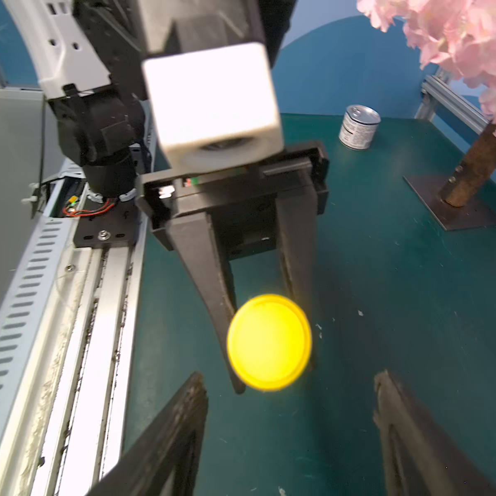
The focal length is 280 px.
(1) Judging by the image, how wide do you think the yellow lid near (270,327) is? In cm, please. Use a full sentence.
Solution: From the image, the width of the yellow lid near (270,327) is estimated at 3.2 cm.
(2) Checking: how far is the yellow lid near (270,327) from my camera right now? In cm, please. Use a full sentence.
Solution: The camera is separated from the yellow lid near (270,327) by 10.7 cm.
